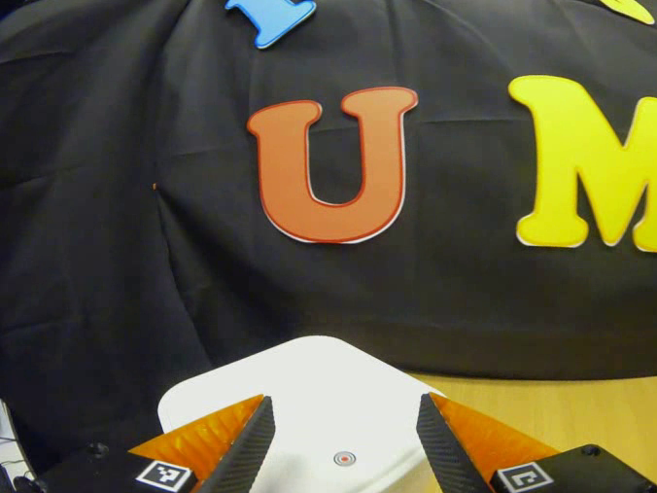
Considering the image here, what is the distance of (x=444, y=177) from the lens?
39.3 cm

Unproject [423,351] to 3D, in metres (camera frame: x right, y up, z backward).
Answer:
(0.163, -0.206, -0.493)

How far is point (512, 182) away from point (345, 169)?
0.242m

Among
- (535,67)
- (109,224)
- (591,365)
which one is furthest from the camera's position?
(109,224)

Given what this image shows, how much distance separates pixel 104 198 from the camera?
0.549 meters

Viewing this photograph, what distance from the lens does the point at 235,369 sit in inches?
10.35

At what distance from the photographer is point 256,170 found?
1.765 ft

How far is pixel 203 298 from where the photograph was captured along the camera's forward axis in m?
0.678

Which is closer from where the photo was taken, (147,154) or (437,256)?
(437,256)

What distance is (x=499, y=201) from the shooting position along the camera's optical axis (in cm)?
36.4

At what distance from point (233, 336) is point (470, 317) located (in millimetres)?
536

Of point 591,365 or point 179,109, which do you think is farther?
point 179,109

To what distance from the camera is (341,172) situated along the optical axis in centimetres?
46.3

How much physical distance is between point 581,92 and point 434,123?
0.235m

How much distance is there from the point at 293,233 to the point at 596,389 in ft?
2.239

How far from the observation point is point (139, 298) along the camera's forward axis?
62.2 cm

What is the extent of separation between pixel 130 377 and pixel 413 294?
0.707 metres

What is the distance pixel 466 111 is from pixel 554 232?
0.222 metres

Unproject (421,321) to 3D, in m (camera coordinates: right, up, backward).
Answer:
(0.145, -0.132, -0.457)

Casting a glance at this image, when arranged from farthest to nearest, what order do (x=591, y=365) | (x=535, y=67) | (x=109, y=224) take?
(x=109, y=224)
(x=591, y=365)
(x=535, y=67)

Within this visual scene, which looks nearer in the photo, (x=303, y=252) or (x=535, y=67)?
(x=535, y=67)

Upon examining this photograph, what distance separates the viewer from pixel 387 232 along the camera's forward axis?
0.445m

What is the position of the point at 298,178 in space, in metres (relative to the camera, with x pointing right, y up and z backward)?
(-0.049, 0.126, -0.496)
